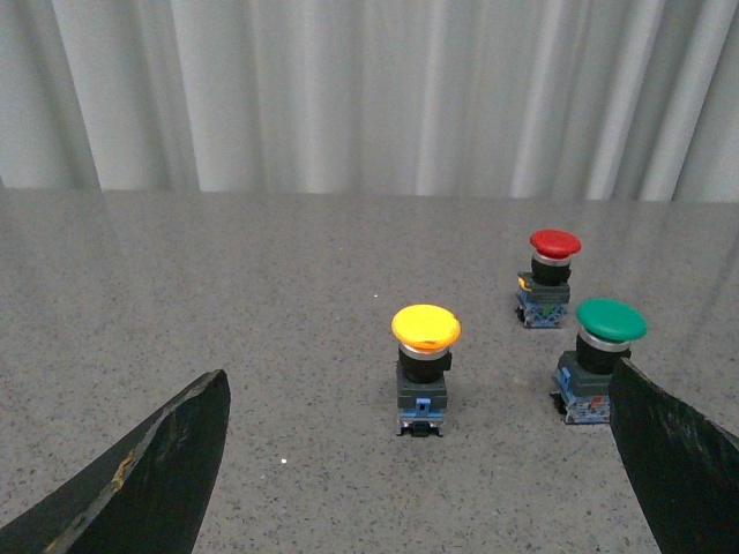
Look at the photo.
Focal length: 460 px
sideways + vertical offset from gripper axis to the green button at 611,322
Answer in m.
Right: 0.133 metres, down: 0.084 metres
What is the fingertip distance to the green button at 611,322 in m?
About 0.212 metres
